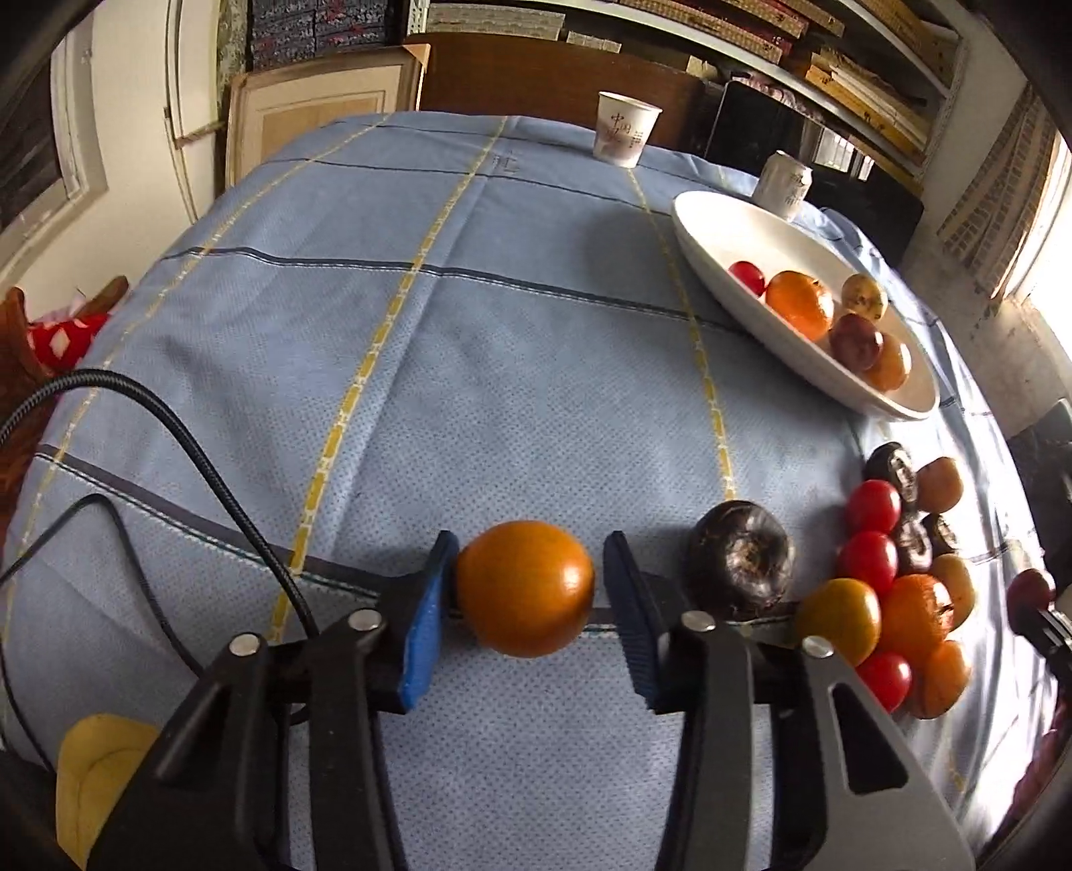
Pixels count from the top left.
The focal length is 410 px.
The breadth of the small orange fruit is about 35mm.
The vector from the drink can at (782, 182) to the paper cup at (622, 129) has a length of 218mm.
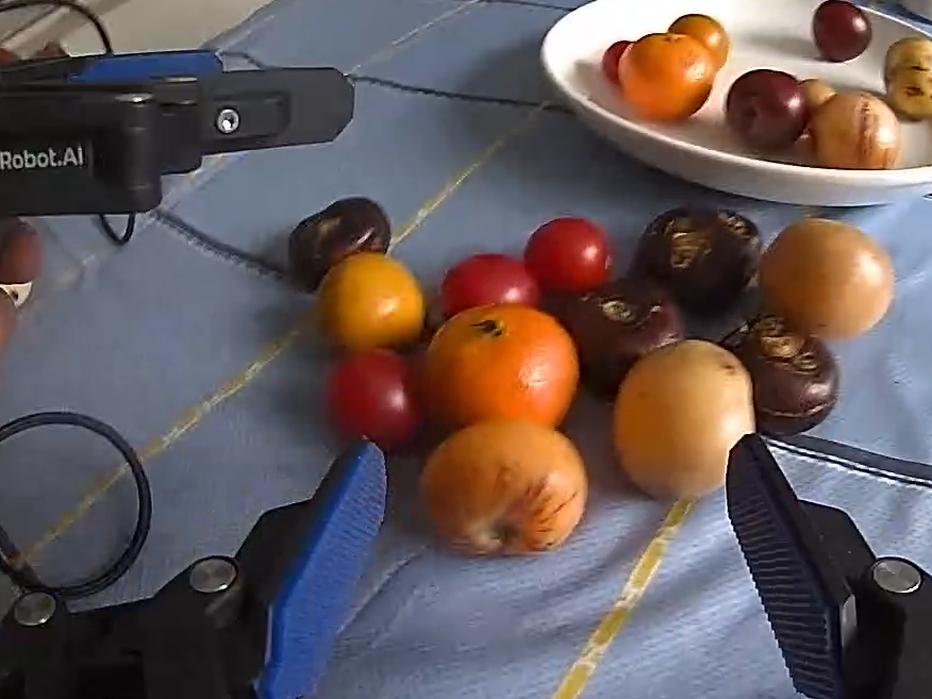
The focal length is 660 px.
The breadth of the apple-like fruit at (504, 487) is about 41mm.
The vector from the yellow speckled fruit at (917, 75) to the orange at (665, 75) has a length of 139mm.
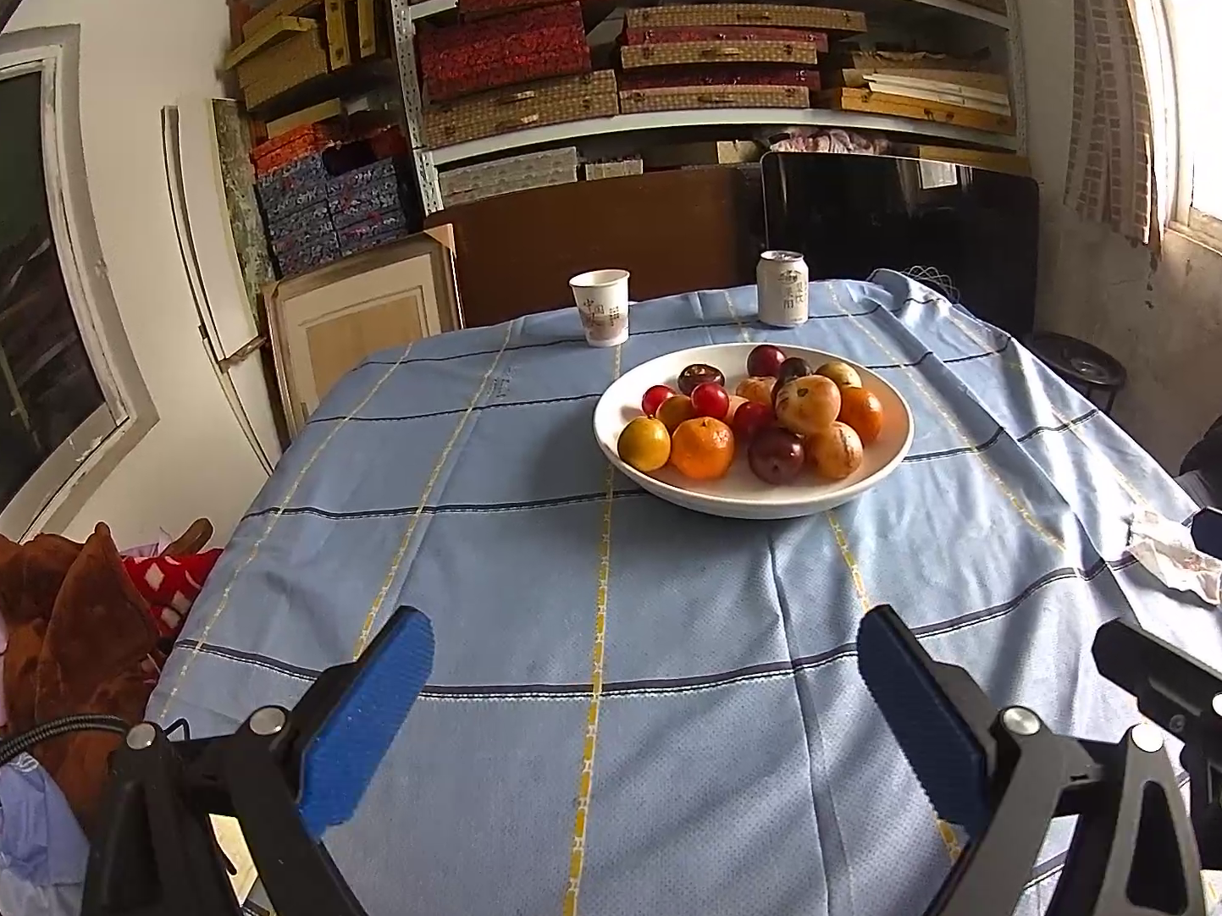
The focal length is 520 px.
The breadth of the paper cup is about 63mm.
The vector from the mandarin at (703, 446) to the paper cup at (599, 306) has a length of 314mm.
